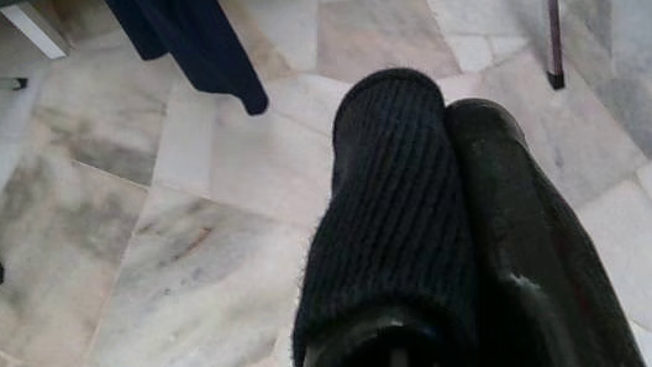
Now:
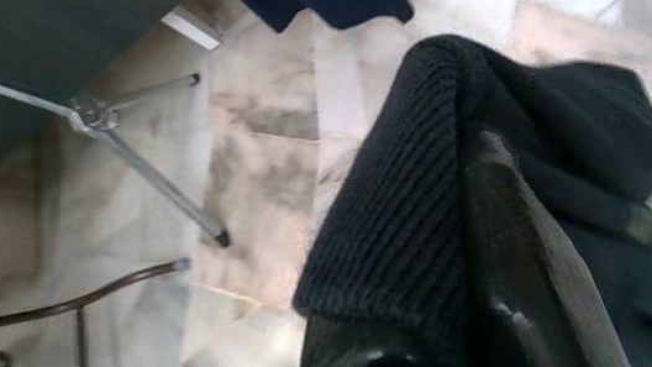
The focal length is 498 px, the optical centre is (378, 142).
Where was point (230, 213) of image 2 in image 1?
[14, 245]
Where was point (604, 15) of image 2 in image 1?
hidden
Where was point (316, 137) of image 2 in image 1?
[147, 183]
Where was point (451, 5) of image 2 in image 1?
[320, 90]
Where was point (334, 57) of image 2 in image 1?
[191, 106]
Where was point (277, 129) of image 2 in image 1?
[104, 163]
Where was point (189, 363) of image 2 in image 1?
out of view
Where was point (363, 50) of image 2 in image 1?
[222, 110]
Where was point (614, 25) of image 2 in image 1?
hidden
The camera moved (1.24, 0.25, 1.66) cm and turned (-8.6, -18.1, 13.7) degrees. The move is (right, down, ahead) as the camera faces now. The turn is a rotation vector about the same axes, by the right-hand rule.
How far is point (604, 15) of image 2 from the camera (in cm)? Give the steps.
Same point in image 1: hidden, so can't triangulate
Depth by eye ≈ 81.0 cm
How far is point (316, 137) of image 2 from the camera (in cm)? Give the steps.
Same point in image 1: (147, 183)
Lens distortion: small
Corrected for the turn = (147, 183) rotated by (8.6, 18.1, -13.7) degrees = (324, 139)
Parallax in x = 324 - 316 = 8 px, too small to triangulate
Depth by eye ≈ 100.9 cm
